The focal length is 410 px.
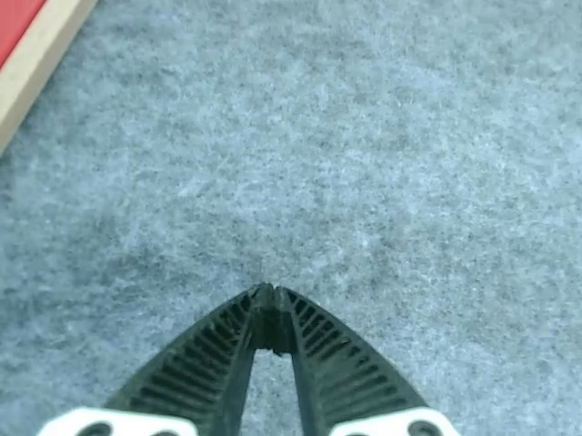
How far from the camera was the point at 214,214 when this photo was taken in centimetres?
14.5

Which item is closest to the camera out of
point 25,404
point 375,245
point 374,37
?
point 25,404

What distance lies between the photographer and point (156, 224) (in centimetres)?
14.0

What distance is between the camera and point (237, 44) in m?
0.16

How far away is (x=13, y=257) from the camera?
12.9cm

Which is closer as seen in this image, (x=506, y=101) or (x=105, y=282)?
(x=105, y=282)

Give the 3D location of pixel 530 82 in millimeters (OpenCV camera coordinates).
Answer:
(104, -62, 188)

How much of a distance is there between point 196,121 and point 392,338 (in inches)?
4.20

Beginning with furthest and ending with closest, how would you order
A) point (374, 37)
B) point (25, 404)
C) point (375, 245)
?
point (374, 37) > point (375, 245) > point (25, 404)

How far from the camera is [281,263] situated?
0.15 m

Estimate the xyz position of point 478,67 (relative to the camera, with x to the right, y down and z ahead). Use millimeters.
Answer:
(79, -67, 184)

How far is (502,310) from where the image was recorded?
15.9cm

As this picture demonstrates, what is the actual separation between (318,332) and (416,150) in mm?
96

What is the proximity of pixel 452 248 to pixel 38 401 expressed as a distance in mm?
149

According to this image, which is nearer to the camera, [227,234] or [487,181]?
[227,234]

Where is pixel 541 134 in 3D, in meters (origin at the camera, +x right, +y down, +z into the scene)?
(0.106, -0.037, 0.182)

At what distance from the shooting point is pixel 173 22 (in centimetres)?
15.9

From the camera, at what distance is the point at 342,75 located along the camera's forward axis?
0.17m

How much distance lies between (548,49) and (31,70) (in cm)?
21.7

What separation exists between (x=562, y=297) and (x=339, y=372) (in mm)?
122

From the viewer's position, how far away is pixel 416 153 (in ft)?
0.55

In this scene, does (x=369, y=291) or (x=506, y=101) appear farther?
(x=506, y=101)

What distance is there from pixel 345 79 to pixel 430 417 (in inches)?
5.19
